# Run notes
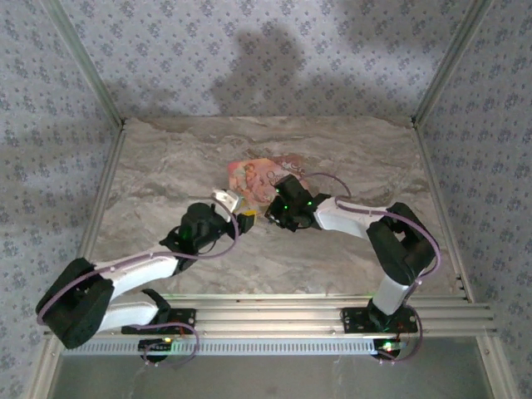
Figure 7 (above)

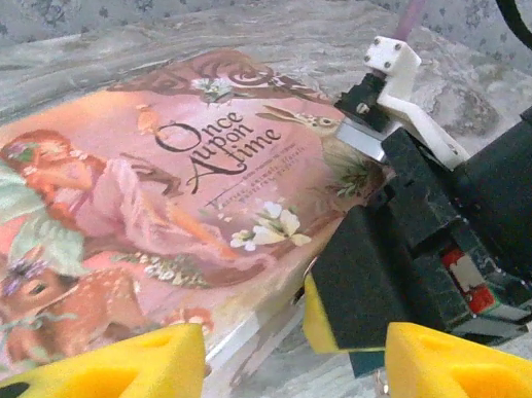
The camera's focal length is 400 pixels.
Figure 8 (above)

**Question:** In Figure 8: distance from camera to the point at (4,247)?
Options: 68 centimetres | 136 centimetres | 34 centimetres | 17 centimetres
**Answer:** 17 centimetres

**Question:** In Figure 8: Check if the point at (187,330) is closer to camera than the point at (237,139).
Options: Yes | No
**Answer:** Yes

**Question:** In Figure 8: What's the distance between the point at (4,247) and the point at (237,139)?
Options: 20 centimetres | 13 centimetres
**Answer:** 13 centimetres

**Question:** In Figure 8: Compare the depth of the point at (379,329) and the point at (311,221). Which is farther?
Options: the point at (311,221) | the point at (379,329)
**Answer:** the point at (311,221)

